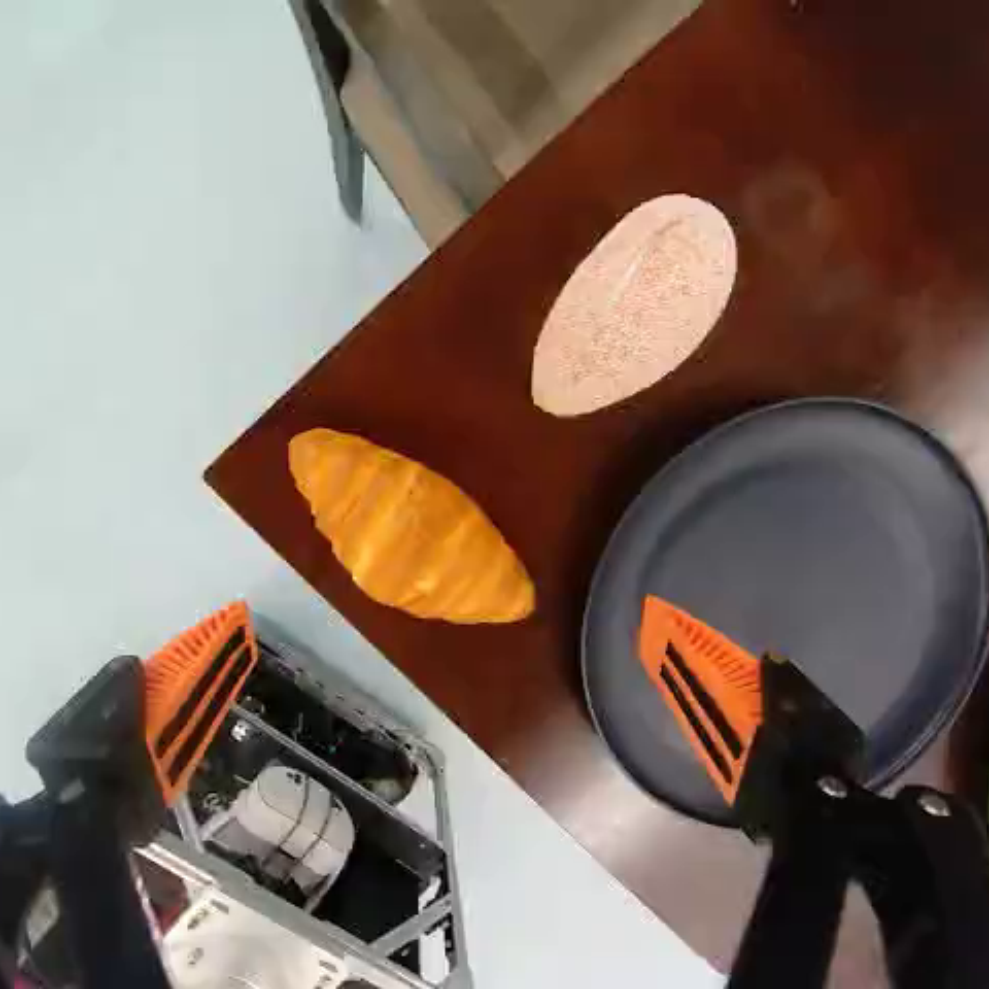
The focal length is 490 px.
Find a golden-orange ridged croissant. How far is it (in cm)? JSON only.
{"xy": [419, 547], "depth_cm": 21.9}
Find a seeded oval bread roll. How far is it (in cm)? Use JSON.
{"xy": [643, 297], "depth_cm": 19.7}
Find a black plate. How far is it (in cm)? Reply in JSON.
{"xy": [819, 526], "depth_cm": 27.8}
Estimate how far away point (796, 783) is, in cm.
10.6
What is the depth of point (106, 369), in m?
0.950
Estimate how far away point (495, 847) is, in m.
1.193
